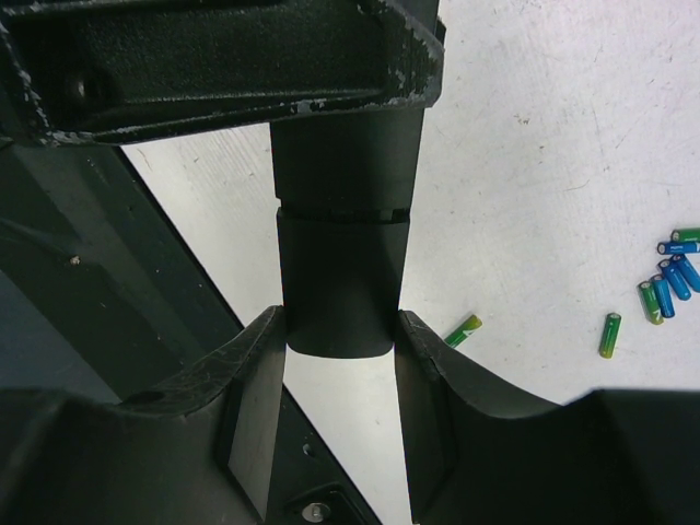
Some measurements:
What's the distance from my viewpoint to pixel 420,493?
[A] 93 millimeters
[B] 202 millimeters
A
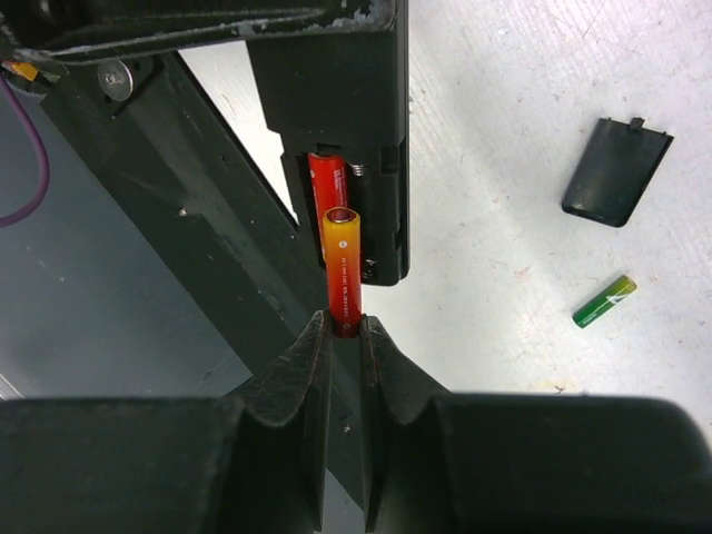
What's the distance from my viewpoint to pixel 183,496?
29 millimeters
